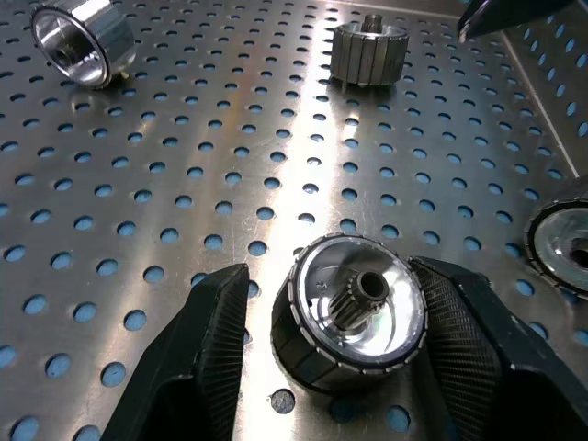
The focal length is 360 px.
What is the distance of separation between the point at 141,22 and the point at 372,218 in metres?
0.182

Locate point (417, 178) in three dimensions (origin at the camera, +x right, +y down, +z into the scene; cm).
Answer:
(5.0, -1.8, 14.7)

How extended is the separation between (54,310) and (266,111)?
11.4 centimetres

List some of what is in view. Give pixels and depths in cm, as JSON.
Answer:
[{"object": "small shiny silver metal roller", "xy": [353, 317], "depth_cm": 8.2}]

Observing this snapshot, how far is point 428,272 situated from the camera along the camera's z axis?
0.325 ft

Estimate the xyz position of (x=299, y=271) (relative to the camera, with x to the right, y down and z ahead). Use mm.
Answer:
(1, 11, 86)

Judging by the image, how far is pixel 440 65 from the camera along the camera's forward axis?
205 millimetres

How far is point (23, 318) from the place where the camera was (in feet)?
0.330

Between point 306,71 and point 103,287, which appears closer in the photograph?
point 103,287

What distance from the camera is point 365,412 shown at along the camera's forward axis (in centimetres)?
9.3

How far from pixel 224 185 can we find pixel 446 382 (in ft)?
0.315

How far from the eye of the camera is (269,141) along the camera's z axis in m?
0.153

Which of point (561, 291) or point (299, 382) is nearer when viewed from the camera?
point (299, 382)

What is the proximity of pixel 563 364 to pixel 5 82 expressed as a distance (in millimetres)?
228

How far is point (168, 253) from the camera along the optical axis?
11.7cm

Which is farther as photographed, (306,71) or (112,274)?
(306,71)

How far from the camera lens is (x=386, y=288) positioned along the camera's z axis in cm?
8.0

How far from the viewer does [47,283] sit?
0.352ft
